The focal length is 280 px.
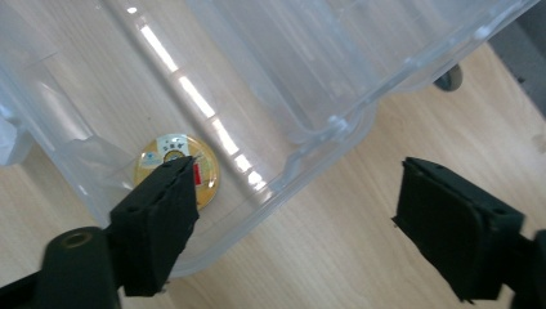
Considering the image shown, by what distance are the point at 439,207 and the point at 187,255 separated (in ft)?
0.73

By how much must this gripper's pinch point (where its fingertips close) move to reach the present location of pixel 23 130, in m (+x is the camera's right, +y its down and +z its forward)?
(-0.155, -0.020, 0.051)

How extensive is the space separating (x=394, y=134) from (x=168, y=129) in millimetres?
239

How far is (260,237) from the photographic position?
0.26 meters

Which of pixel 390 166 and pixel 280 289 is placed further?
pixel 390 166

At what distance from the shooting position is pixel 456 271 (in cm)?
7.1

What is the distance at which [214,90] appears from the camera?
27.6 centimetres

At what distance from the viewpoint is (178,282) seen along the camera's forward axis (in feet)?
0.80

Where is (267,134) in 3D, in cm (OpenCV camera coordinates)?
(-0.5, -2.0, 28.1)

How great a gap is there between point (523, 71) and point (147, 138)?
1.51 metres

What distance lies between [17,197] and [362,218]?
31.0 cm

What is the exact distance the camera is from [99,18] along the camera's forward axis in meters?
0.27

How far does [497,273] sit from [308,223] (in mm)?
215

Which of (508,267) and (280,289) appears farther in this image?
(280,289)

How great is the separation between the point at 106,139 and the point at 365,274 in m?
0.28

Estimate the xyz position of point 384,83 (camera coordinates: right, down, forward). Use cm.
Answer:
(12.7, -8.1, 31.8)

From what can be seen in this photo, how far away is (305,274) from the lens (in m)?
0.27

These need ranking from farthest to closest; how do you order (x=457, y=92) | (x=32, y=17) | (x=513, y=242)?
(x=457, y=92)
(x=32, y=17)
(x=513, y=242)

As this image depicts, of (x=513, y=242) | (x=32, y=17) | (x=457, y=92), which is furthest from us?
(x=457, y=92)

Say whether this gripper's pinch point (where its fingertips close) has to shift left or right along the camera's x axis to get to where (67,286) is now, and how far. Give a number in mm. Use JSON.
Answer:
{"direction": "left", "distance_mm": 45}

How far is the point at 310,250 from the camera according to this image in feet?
0.89

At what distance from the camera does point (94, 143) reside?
24.7cm

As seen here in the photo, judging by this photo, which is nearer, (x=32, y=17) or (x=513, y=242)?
(x=513, y=242)

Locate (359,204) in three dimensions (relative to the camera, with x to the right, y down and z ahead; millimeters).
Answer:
(90, 52, 290)

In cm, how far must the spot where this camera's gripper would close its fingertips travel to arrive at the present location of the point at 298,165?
17.1

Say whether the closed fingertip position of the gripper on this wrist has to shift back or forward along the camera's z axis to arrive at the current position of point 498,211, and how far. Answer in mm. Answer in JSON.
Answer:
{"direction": "back", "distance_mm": 48}

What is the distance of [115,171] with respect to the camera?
0.810 ft
